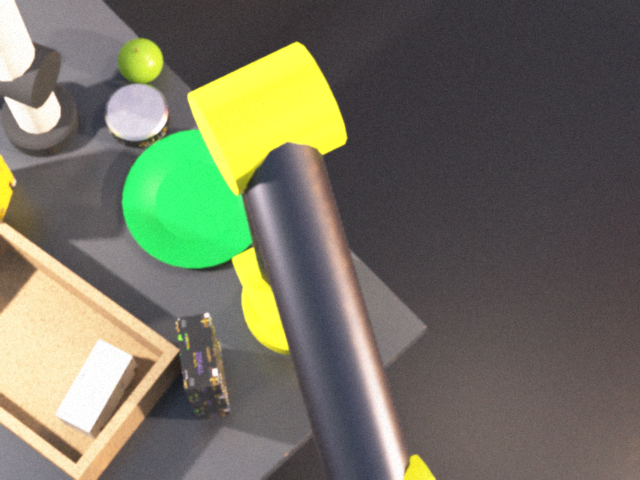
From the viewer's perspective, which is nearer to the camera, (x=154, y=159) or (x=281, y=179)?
(x=281, y=179)

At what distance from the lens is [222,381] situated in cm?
182.8

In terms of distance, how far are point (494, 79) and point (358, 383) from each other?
70.11 inches

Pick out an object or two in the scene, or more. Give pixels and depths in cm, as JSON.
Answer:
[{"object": "plate", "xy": [184, 204], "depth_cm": 198.6}, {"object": "can", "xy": [137, 115], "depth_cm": 199.6}]

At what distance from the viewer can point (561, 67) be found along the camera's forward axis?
305.1 cm

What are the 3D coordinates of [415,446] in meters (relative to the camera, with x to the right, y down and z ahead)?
(0.180, 0.388, 2.803)

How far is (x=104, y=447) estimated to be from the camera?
5.957 ft

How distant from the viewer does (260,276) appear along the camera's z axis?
177.1 centimetres

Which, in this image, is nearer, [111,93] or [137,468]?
[137,468]

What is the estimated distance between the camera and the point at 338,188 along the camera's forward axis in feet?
9.76

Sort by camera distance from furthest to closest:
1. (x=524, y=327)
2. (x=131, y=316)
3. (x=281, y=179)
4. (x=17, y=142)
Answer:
(x=524, y=327) > (x=17, y=142) > (x=131, y=316) > (x=281, y=179)

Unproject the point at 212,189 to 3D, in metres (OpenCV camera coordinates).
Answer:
(-0.144, -0.068, 1.992)

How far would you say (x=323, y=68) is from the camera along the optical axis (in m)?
3.06

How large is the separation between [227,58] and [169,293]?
3.962ft

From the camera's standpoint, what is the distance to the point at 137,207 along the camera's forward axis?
1978mm

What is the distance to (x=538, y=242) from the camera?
293.0 cm

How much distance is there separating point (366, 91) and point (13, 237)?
1277 millimetres

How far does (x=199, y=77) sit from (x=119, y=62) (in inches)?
41.37
